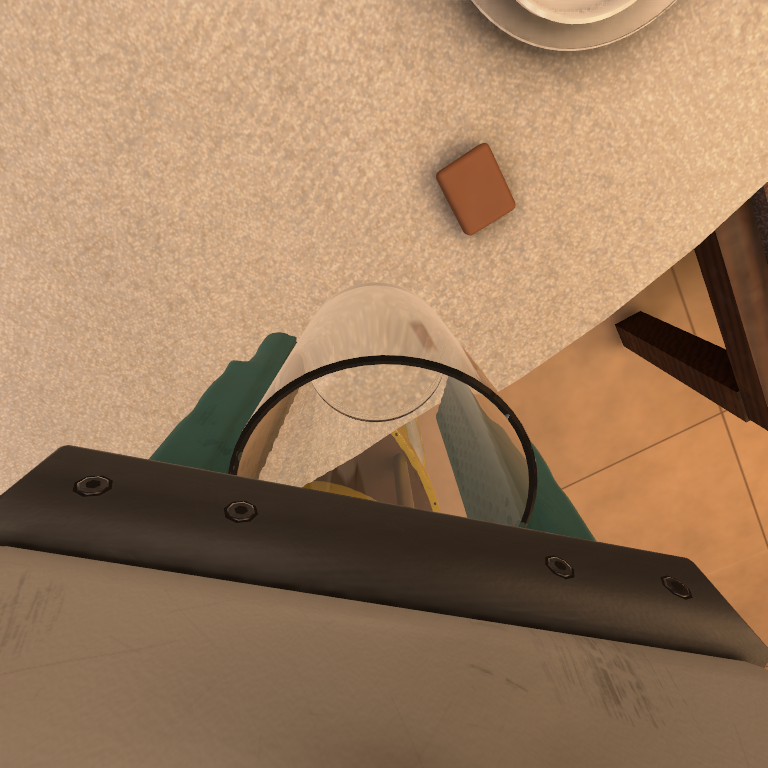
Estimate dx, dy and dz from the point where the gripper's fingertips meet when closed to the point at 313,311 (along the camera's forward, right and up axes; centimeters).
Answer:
(17.9, -5.2, 5.8)

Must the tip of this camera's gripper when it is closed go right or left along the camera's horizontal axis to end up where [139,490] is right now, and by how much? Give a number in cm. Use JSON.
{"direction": "left", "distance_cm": 3.0}

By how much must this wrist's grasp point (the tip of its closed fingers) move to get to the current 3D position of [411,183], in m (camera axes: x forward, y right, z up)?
(0.143, 0.025, 0.145)

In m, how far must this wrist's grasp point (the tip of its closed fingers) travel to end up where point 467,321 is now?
0.206

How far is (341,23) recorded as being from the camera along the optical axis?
11.44 inches

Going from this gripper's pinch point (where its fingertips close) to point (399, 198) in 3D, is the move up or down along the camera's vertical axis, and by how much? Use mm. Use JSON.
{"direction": "up", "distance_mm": 136}

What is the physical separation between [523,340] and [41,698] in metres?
0.376

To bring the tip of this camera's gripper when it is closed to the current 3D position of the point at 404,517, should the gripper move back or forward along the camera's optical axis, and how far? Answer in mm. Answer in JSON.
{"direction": "back", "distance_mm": 112}

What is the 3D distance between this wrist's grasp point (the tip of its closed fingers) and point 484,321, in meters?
0.212

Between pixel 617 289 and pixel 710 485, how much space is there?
1.370m

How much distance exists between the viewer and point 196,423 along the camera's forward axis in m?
0.103

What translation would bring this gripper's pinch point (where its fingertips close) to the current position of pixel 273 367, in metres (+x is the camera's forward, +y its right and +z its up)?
(-0.042, -0.031, 0.004)

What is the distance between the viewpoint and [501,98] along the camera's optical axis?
1.014 ft

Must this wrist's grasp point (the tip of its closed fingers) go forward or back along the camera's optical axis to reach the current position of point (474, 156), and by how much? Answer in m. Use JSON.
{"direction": "forward", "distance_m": 0.121}

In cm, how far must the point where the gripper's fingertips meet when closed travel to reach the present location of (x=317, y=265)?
19.4

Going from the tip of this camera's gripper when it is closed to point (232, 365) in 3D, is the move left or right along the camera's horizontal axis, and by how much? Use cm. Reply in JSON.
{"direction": "left", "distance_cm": 4.1}

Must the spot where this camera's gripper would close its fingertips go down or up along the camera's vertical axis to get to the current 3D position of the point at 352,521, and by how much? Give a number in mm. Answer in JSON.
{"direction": "down", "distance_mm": 23}

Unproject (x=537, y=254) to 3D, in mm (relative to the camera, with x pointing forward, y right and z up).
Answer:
(351, 120, 101)

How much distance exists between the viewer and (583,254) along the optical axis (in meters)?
0.352

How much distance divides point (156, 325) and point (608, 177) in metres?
0.367
